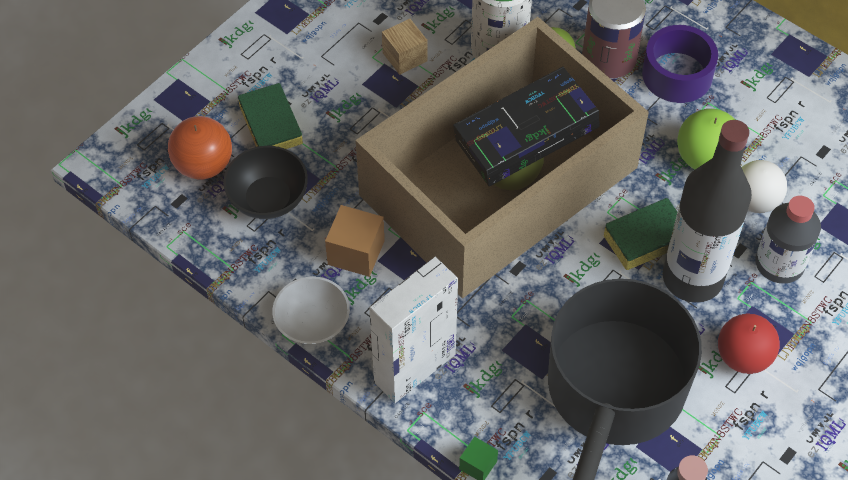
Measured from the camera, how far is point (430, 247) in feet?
6.025

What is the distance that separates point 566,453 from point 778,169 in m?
0.455

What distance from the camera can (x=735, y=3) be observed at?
2101mm

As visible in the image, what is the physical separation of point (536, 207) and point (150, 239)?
48.6 cm

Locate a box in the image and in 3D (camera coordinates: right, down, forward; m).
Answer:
(414,329), at (-0.010, 0.099, 1.666)

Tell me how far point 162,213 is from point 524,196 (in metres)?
0.469

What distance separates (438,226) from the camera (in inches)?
69.94

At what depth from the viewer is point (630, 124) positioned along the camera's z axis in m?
1.842

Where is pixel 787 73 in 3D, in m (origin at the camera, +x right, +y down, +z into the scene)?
(0.489, -0.224, 2.035)

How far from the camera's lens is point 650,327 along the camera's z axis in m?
1.816

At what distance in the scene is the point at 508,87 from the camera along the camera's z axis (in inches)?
78.07

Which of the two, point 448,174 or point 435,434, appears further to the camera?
point 448,174

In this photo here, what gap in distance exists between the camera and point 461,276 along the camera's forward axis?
181.0 centimetres

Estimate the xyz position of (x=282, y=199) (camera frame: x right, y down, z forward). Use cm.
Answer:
(-18.0, -5.2, 192.4)

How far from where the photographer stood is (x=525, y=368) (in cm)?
179.9

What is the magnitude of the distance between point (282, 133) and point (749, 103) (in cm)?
61.9

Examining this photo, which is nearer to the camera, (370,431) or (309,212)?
(309,212)

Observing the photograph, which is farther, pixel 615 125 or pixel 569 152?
pixel 569 152
